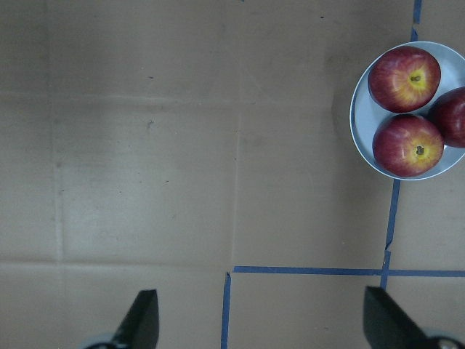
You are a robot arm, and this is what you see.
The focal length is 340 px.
1. I need to point straight at the apple at (404,78). How much left/right, how much up/down in inches? Reply in plain English.
To point right at the apple at (404,78), I need to shift 7.3 inches right and 5.8 inches up.
2. Check the distance from my fingertips to the plate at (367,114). In inches, please. Reply in plain English.
Measured from the fingertips, the plate is 14.6 inches away.
3. Would moving the gripper 6.1 inches in its pointing direction leave it still before the apple at (404,78)?
yes
